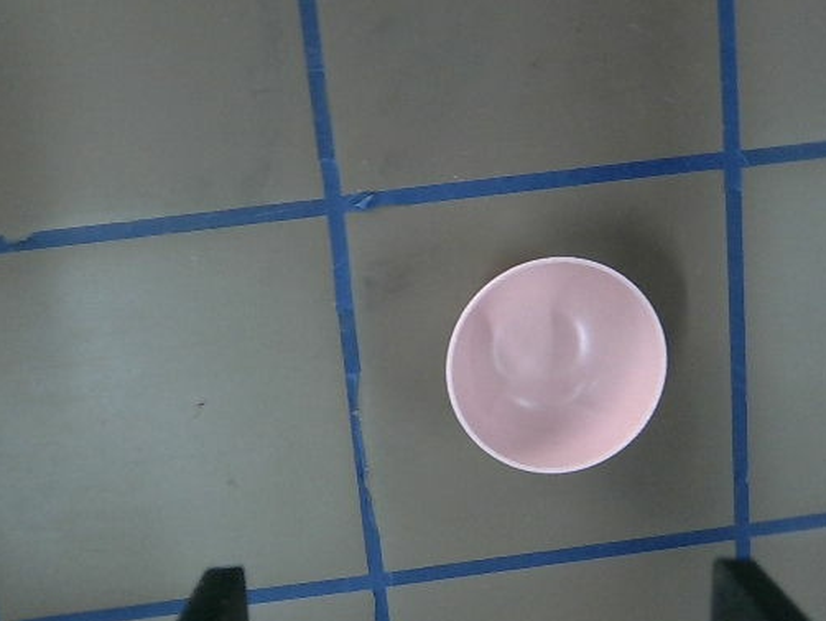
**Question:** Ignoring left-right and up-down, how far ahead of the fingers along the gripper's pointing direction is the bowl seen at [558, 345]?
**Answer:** about 29.9 cm

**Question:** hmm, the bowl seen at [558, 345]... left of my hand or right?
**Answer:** right

